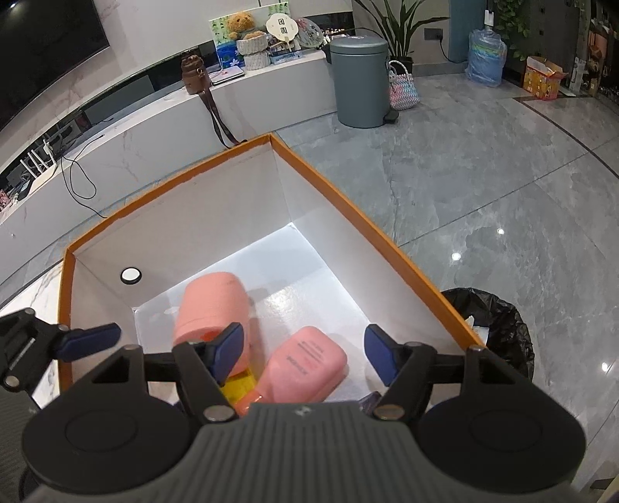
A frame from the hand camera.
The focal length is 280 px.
I'd like the distance from the camera to the surface at [366, 50].
34.5 inches.
Can you measure the surface at [122, 270] to the surface at [479, 121]?
61.1 inches.
Which of these two is further from the camera: the surface at [122, 270], the surface at [373, 69]?
The surface at [373, 69].
